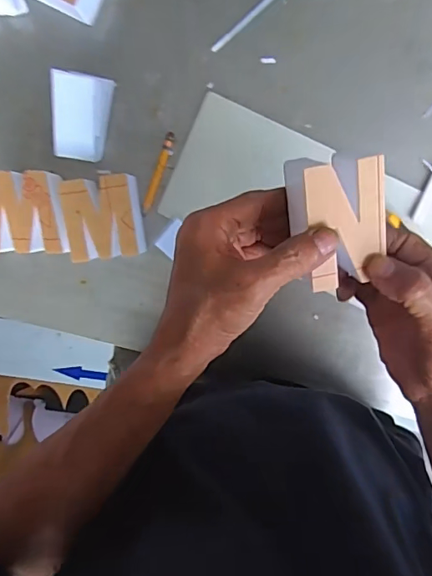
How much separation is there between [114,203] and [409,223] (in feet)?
1.008

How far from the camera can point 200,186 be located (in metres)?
0.518

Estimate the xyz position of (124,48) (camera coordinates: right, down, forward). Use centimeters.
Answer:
(-9.6, -25.0, 50.4)

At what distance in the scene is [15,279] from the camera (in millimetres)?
544

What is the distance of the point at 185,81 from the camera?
49.8 cm

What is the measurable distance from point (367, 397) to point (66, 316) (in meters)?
0.353

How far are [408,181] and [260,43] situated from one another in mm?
210

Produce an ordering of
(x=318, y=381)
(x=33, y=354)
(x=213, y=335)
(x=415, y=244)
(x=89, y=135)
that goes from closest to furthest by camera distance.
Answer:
1. (x=213, y=335)
2. (x=415, y=244)
3. (x=89, y=135)
4. (x=318, y=381)
5. (x=33, y=354)

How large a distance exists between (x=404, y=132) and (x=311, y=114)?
99mm

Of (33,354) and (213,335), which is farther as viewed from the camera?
(33,354)

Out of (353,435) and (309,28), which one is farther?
(309,28)

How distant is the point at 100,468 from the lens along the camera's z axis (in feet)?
1.055

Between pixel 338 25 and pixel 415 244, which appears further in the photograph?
pixel 338 25

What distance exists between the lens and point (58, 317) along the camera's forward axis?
54.6 cm

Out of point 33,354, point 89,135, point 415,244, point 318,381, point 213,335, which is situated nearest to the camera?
point 213,335

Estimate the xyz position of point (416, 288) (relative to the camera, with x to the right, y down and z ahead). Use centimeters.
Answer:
(12.5, 0.1, 29.9)

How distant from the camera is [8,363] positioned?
1320mm

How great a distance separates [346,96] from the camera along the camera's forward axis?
0.499m

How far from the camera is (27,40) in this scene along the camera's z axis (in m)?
0.512

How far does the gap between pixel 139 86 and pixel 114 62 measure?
0.036 m

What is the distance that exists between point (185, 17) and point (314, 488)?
0.457 metres

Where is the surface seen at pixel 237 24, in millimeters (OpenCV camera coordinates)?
(22, -269, 491)

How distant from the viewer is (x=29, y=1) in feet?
1.638
